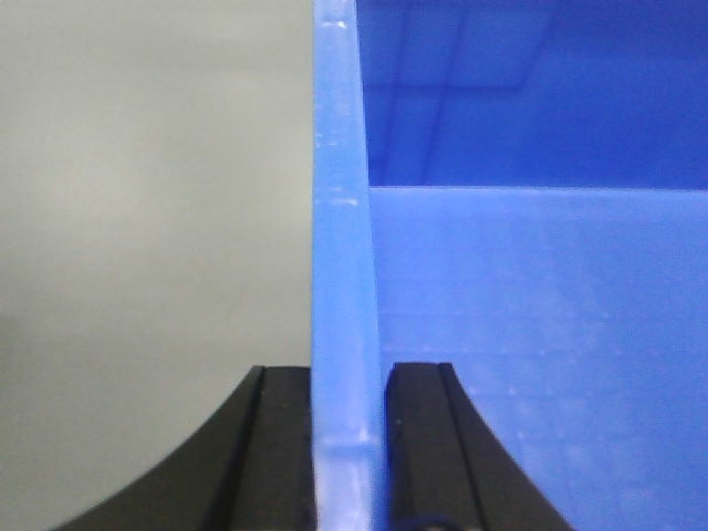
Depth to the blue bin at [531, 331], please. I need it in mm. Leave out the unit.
305
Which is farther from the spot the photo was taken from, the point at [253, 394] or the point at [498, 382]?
point at [498, 382]
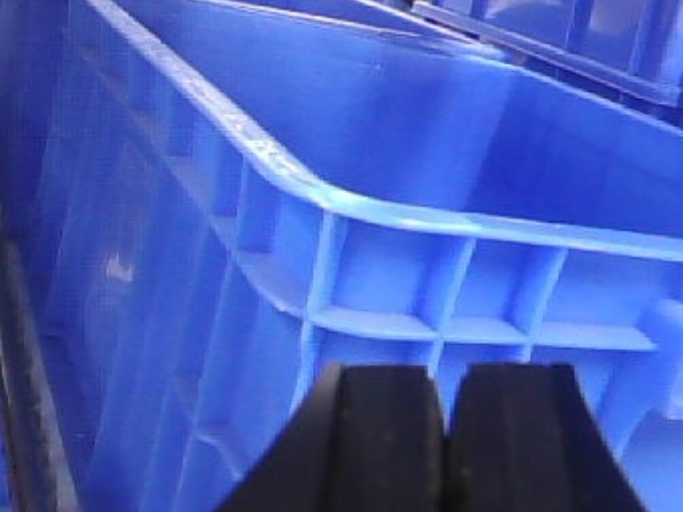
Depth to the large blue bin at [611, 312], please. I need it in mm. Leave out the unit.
265
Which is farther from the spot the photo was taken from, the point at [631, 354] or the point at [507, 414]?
point at [631, 354]
